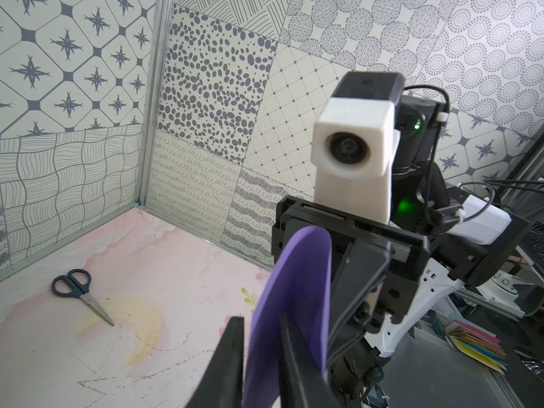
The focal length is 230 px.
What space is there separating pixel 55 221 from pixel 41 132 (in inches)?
8.80

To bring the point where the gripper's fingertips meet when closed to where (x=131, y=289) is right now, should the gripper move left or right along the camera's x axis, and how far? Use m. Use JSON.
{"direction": "left", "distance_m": 0.335}

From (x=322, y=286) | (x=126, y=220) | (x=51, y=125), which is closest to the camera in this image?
(x=322, y=286)

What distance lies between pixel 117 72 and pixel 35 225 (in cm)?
40.7

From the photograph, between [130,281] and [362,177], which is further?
[130,281]

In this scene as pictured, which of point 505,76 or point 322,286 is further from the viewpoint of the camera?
point 505,76

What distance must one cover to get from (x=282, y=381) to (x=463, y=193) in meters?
0.36

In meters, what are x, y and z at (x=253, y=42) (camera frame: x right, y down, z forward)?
(-0.054, -0.418, 0.621)

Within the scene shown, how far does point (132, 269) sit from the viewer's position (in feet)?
1.93

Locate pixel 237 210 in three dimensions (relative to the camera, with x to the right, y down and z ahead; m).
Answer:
(-0.125, 0.020, 0.807)

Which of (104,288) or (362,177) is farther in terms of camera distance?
(104,288)

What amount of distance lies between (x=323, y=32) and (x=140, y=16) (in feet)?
1.59

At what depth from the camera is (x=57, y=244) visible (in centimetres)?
57.1

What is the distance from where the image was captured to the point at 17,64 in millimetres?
377

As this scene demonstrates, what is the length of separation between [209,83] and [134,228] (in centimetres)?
48.6

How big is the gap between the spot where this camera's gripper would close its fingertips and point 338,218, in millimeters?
91

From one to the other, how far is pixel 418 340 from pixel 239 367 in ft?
2.94

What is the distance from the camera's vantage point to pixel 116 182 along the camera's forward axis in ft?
2.37

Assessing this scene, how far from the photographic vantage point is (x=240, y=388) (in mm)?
70

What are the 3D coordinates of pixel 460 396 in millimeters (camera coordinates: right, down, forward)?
(492, 471, 634)

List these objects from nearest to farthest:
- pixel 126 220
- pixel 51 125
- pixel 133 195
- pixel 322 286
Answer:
1. pixel 322 286
2. pixel 51 125
3. pixel 126 220
4. pixel 133 195

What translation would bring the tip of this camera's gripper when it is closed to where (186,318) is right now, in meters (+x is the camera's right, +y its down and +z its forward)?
(-0.198, 0.203, 0.437)

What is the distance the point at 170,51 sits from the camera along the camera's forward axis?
0.68 metres

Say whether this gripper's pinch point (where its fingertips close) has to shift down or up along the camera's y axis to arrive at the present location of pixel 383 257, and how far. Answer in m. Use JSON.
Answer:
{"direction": "up", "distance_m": 0.021}

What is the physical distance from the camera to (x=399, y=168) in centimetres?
19.8

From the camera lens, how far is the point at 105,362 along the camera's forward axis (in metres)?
0.41

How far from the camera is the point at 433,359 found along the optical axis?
704 millimetres
